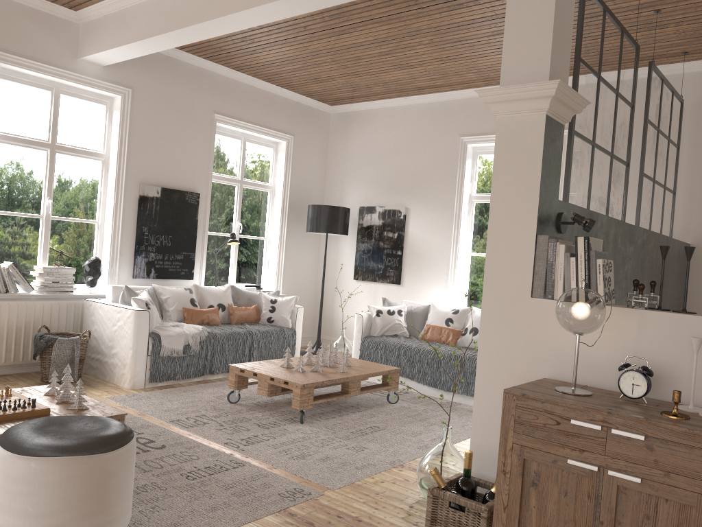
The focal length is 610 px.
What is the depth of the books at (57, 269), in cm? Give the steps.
Opposite edges: (33, 269), (76, 270)
Real span ≈ 37.3 cm
Apparent span = √((76 − 33)² + (270 − 269)²) = 43 px
Depth = focal length × real span ÷ apparent span = 610 × 37.3 ÷ 43 = 529.1 cm
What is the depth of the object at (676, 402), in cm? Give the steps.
Opposite edges: (675, 390), (675, 418)
Real span ≈ 9.6 cm
Apparent span = 418 − 390 = 28 px
Depth = focal length × real span ÷ apparent span = 610 × 9.6 ÷ 28 = 209.1 cm
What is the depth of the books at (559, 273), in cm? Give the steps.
Opposite edges: (560, 239), (556, 299)
Real span ≈ 26.2 cm
Apparent span = √((560 − 556)² + (299 − 239)²) = 60 px
Depth = focal length × real span ÷ apparent span = 610 × 26.2 ÷ 60 = 266.4 cm
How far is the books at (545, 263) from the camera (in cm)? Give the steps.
Opposite edges: (547, 235), (541, 298)
Real span ≈ 27.9 cm
Apparent span = √((547 − 541)² + (298 − 235)²) = 63 px
Depth = focal length × real span ÷ apparent span = 610 × 27.9 ÷ 63 = 270.1 cm
